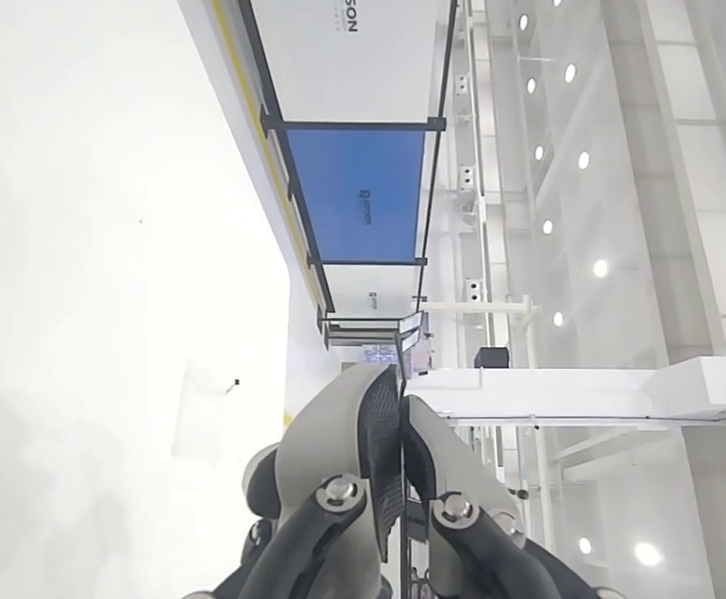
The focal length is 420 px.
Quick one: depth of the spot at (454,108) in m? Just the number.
5.65
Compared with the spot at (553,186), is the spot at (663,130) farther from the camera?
No
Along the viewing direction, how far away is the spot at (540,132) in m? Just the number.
5.50
